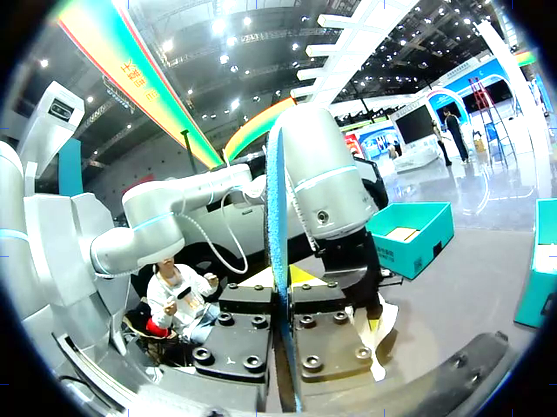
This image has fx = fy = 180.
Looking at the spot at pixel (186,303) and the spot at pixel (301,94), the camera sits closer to the spot at pixel (186,303).
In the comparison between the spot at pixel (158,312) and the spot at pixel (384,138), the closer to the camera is the spot at pixel (158,312).
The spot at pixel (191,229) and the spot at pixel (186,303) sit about 1.58 meters from each other.
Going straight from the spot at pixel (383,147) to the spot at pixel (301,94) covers 3.95 meters.
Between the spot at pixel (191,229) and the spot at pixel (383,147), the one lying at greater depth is the spot at pixel (383,147).
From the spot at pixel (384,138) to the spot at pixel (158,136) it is 8.87 meters.
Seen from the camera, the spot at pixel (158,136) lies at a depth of 5.34 meters.
